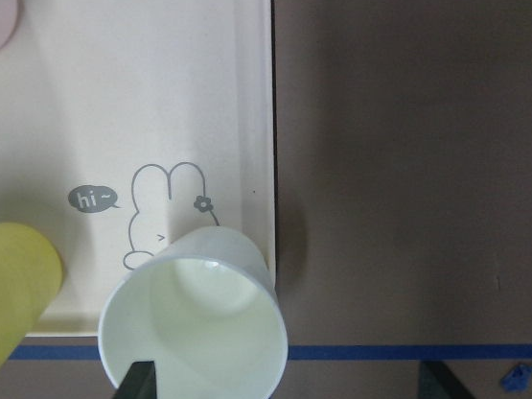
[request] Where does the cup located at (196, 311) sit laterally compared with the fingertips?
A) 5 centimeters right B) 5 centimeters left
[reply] B
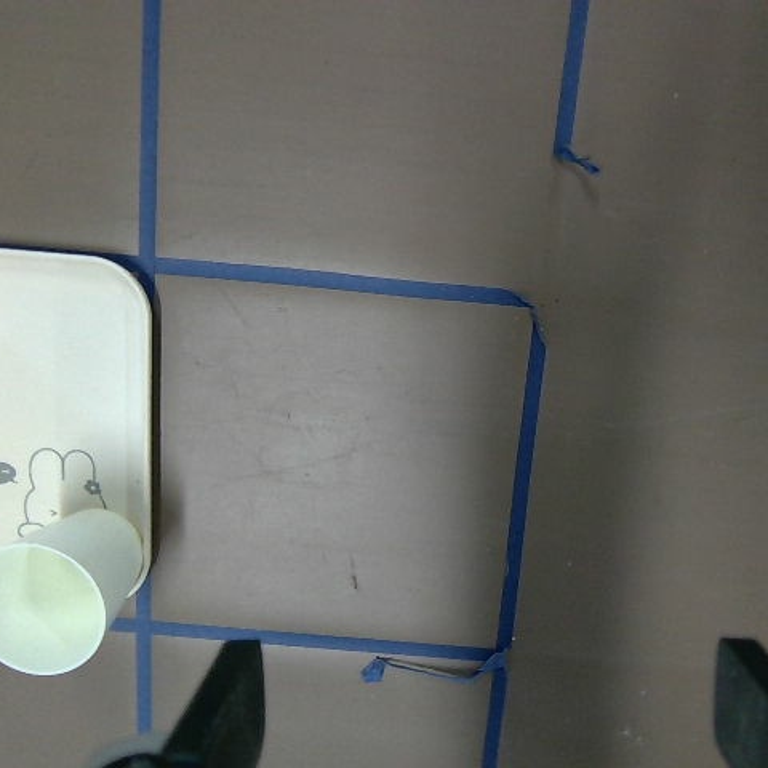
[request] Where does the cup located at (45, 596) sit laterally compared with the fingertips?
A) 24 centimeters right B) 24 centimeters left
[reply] B
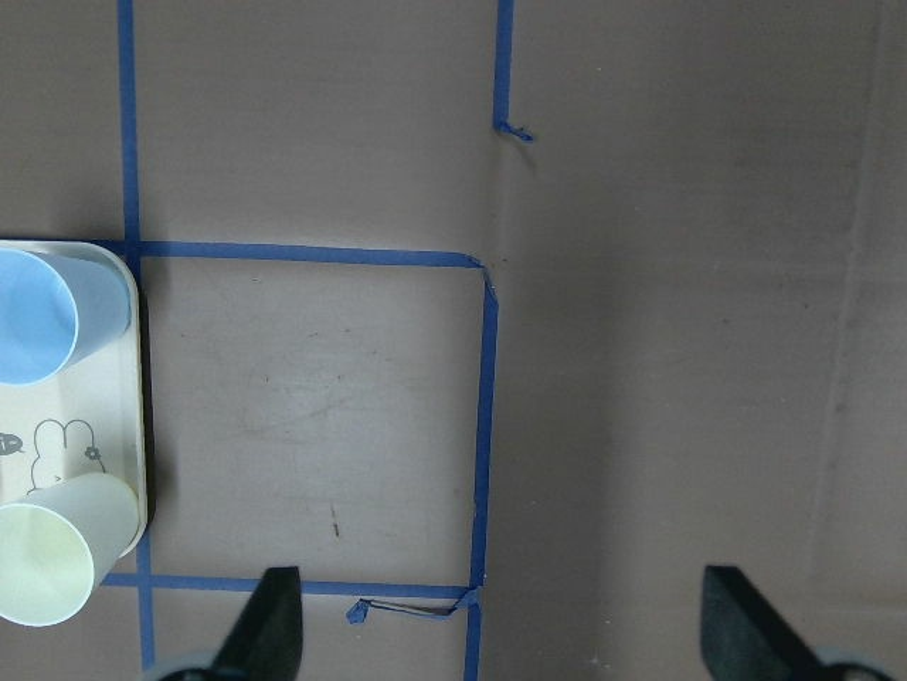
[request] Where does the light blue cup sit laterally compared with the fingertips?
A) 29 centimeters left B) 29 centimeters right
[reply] A
